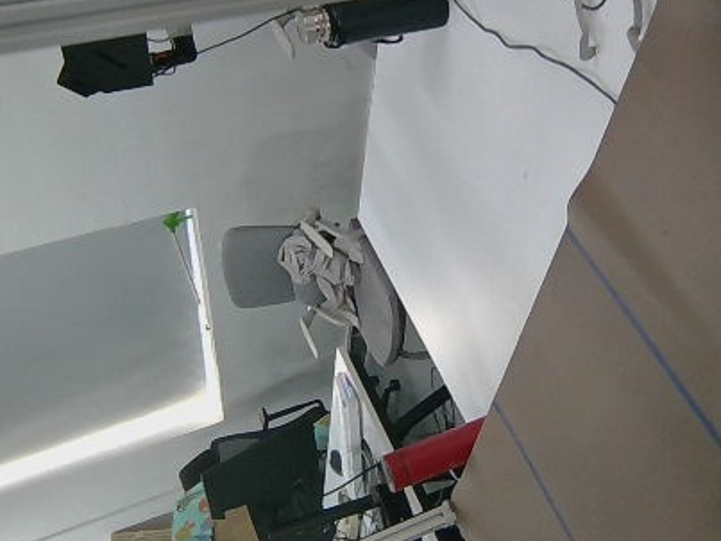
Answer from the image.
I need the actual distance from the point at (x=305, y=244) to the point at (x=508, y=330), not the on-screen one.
1.78 m
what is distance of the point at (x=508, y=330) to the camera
1.35 m
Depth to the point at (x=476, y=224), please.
1.36 m
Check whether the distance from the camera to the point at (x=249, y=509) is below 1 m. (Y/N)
N
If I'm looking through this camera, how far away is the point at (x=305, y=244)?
3.06 m
